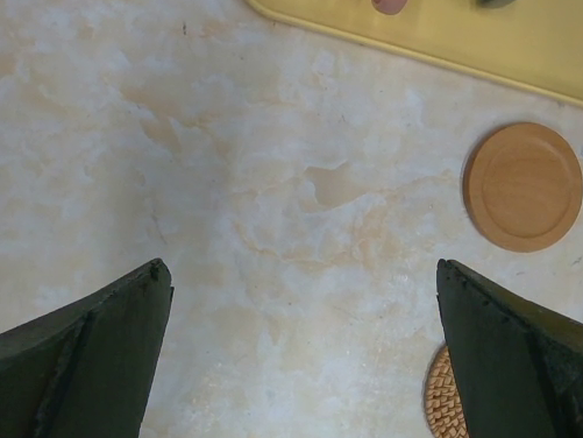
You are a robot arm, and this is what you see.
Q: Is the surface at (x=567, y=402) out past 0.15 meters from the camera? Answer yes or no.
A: No
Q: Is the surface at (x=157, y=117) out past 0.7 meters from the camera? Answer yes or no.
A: No
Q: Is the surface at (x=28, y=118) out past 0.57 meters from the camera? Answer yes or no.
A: No
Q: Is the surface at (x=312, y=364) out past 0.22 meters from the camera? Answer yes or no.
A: Yes
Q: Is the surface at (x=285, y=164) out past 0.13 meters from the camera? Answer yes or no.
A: Yes
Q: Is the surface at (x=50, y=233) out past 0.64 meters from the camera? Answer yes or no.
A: No
